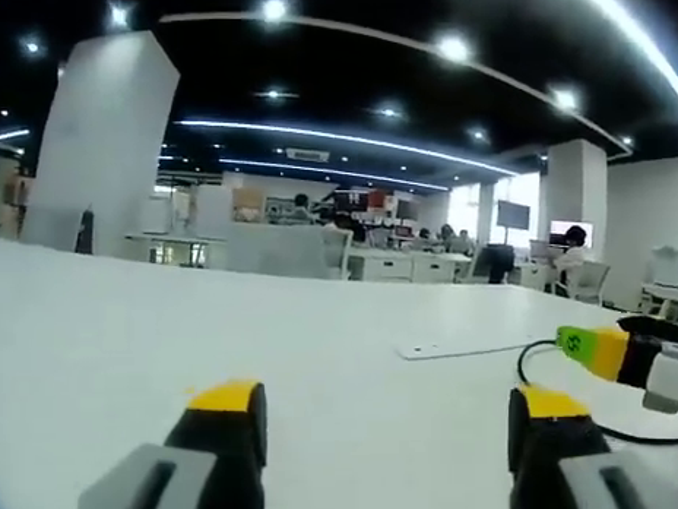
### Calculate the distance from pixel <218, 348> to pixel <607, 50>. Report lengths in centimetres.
Roughly 362.3cm

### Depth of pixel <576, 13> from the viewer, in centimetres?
Roughly 138.3cm

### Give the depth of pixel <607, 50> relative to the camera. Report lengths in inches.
Roughly 63.2in

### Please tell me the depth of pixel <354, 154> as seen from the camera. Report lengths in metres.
Roughly 5.313m

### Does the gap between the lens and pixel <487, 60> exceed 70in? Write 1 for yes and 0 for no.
1

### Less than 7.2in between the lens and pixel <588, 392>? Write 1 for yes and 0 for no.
0

